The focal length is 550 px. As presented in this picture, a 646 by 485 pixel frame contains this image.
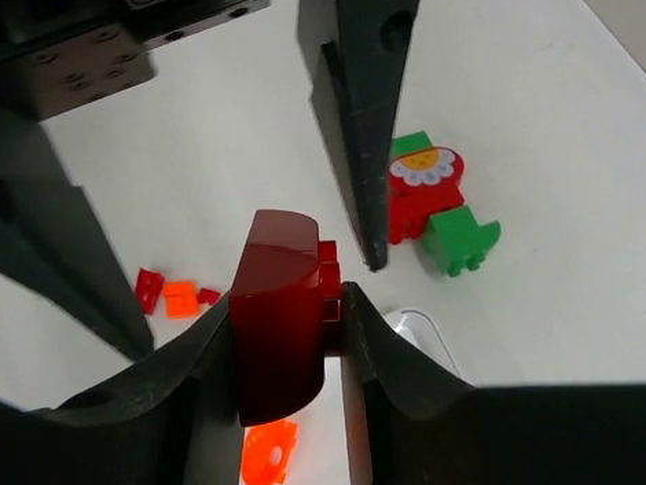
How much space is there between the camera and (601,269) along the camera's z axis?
0.441 metres

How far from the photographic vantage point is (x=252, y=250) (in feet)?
0.471

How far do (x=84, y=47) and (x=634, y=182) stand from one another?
0.475m

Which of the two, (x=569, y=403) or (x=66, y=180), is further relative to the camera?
(x=66, y=180)

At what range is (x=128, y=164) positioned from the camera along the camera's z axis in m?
0.468

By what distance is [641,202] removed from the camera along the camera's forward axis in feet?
1.521

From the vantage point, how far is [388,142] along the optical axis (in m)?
0.133

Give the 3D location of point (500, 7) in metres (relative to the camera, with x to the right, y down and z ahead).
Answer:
(0.179, -0.236, 0.537)

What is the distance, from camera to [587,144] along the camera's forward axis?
48.2 centimetres

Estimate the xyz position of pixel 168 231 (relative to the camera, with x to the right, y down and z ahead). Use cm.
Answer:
(-12.8, -0.9, 44.7)

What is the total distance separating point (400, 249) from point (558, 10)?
30.9 centimetres

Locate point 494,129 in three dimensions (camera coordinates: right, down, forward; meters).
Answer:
(0.154, -0.101, 0.486)

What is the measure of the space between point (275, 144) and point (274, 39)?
0.387ft

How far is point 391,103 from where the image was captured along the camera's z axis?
12.4cm

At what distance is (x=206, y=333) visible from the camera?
105mm

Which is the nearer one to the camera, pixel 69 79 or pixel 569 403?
pixel 569 403

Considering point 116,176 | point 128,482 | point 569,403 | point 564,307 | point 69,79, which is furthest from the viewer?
point 116,176

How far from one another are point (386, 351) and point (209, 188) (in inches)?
15.21

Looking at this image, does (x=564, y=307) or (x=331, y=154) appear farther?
(x=564, y=307)

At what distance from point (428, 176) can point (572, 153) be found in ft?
0.497

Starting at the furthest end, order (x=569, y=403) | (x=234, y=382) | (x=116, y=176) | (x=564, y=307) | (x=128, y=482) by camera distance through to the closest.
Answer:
(x=116, y=176) → (x=564, y=307) → (x=234, y=382) → (x=128, y=482) → (x=569, y=403)

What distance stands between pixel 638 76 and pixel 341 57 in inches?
20.06

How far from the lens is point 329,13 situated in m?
0.105
